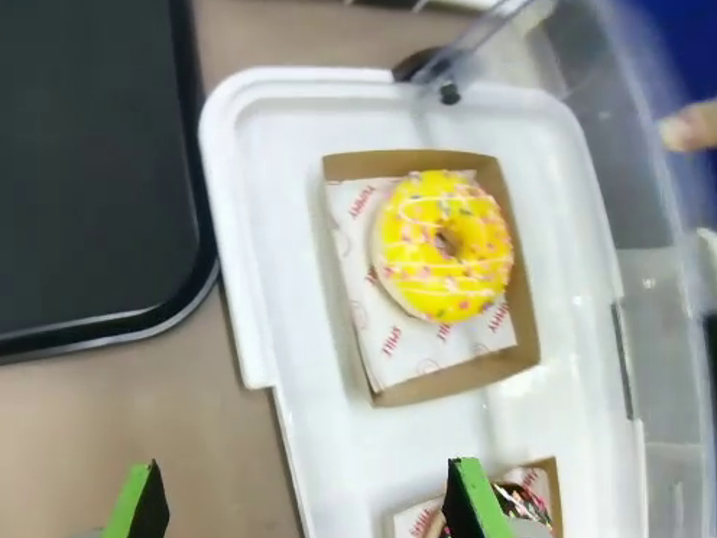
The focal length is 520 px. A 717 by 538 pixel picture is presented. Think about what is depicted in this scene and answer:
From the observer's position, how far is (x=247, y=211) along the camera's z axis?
29.2cm

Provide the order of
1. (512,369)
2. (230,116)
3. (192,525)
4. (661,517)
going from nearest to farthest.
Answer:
1. (192,525)
2. (230,116)
3. (512,369)
4. (661,517)

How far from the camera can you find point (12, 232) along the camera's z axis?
0.242 m

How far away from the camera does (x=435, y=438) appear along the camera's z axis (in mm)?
319

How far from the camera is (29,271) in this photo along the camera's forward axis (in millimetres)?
243

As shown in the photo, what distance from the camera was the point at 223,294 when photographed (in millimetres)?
286

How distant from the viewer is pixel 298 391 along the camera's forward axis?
0.287m

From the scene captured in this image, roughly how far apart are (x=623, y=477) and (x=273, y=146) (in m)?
0.381

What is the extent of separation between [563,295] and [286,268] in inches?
8.76

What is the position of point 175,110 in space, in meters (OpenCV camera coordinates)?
(-0.109, -0.097, 0.293)

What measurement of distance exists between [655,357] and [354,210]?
27.7cm

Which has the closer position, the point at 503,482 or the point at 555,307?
the point at 503,482

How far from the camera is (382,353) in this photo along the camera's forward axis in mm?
305

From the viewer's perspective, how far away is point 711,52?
39.7 centimetres

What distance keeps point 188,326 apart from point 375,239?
4.65 inches

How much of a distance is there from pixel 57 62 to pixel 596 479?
19.53 inches

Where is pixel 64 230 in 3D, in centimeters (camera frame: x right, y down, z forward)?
(-16.1, -2.3, 25.5)

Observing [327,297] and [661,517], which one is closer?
[327,297]

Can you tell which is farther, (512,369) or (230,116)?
(512,369)

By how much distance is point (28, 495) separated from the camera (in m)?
0.219

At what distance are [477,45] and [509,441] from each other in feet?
0.855

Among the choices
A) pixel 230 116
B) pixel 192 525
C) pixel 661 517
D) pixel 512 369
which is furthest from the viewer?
pixel 661 517

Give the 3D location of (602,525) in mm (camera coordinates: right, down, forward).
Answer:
(209, 212, 370)
